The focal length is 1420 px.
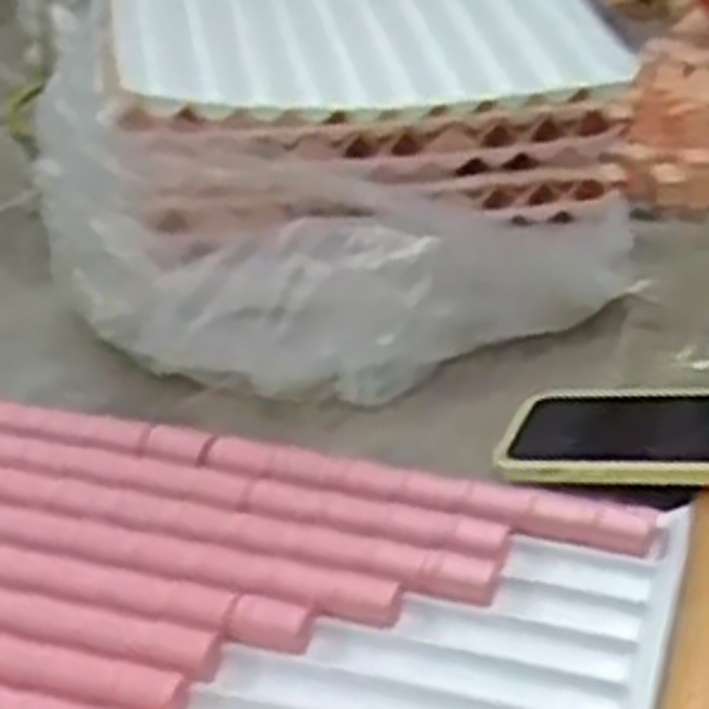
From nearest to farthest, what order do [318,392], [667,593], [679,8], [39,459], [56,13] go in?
[667,593]
[39,459]
[318,392]
[56,13]
[679,8]

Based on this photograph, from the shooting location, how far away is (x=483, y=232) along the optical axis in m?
0.87

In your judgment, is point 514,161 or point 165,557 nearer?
point 165,557

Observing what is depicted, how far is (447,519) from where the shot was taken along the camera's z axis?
70.8cm

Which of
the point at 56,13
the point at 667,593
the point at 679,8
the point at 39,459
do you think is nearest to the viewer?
the point at 667,593

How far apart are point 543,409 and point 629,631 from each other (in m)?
0.20

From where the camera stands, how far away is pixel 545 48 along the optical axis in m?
0.91

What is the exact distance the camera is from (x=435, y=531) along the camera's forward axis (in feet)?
2.30

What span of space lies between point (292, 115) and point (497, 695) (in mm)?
375

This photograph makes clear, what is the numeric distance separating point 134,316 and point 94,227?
0.06 metres

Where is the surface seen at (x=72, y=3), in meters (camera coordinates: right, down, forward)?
(-0.219, -0.271, 1.131)

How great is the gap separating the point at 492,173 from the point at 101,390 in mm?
281

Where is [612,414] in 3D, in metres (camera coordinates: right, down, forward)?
(0.149, 0.035, 0.819)

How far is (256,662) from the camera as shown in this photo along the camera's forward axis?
634 millimetres

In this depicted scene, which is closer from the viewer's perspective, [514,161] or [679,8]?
[514,161]

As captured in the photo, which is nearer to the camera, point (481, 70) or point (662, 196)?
point (481, 70)

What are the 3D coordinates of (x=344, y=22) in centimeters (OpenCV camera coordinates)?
(-0.6, -21.9, 96.5)

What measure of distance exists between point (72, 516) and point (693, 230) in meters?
0.53

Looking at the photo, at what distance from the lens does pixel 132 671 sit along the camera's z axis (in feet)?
2.03

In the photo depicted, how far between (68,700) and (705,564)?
314 mm

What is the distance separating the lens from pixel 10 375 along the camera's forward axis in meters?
0.93

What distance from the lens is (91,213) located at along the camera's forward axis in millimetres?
855

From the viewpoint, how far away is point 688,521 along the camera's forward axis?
712mm
